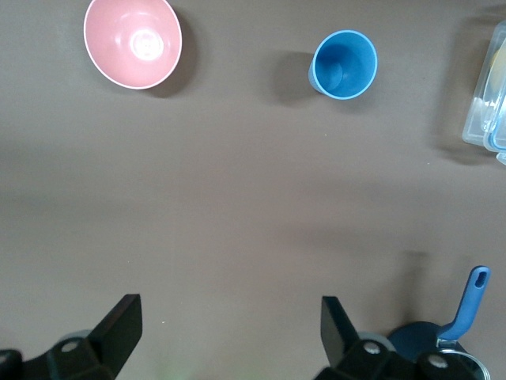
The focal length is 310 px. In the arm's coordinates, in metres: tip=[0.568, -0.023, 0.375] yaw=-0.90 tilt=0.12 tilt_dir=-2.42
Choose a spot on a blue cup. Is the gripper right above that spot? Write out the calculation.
Blue cup: at (344, 64)
Spot straight below the gripper: (244, 173)
Gap right in the image: about 0.160 m
Gap up in the image: about 0.176 m
Image right, in the arm's axes = (cos(yaw), sin(yaw)) = (cos(-0.90), sin(-0.90)) = (0.622, -0.783)
Image up, in the arm's axes = (-sin(yaw), cos(yaw)) = (0.783, 0.622)
Move = gap right * image right + gap up * image up = 0.160 * (0.622, -0.783) + 0.176 * (0.783, 0.622) = (0.237, -0.016) m
New position = tip + move = (0.568, -0.023) + (0.237, -0.016) = (0.805, -0.039) m
Length of the move = sqrt(0.237^2 + (-0.016)^2) = 0.238 m
Lined up (within 0.02 m)? 0.238 >= 0.02, so no
